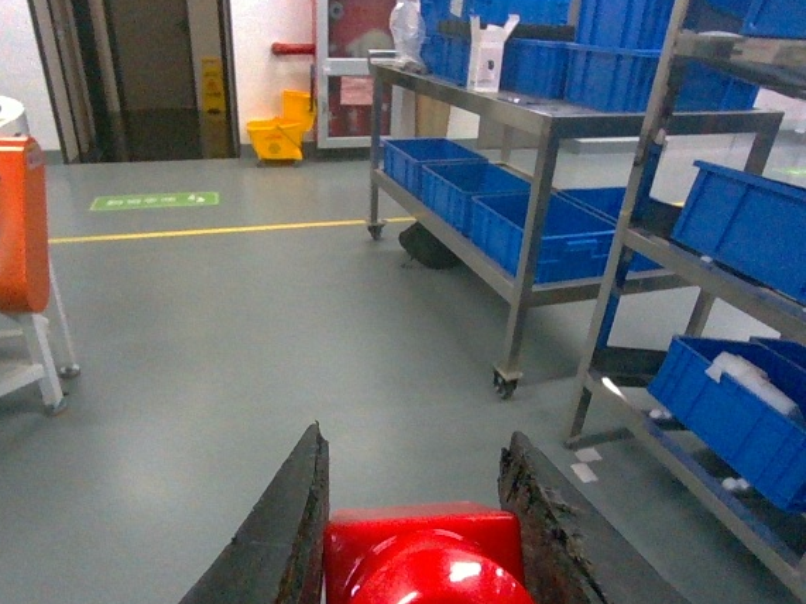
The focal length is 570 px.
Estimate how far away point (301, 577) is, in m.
0.074
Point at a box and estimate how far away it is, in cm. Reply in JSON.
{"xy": [575, 247], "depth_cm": 170.3}
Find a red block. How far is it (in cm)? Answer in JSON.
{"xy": [425, 573], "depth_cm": 7.3}
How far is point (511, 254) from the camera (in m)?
1.784
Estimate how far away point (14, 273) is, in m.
1.371
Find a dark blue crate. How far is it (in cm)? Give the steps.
Position in the image: (741, 219)
Edge pixels: (738, 270), (768, 179)
Apparent size = √((768 − 738)² + (270 − 179)²) = 96 px
Physical size ≈ 17.7 cm
Distance = focal length × physical size ÷ apparent size = 570 × 17.7 ÷ 96 = 105.1 cm
